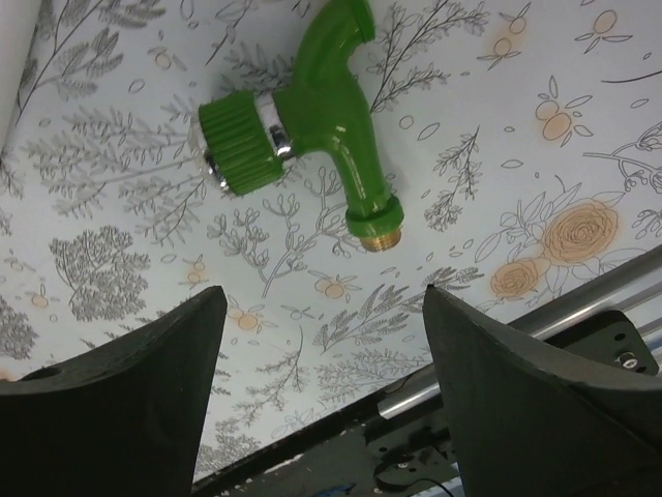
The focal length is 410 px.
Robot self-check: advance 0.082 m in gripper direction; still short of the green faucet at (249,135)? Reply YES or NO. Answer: NO
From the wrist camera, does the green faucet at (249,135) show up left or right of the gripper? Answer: left
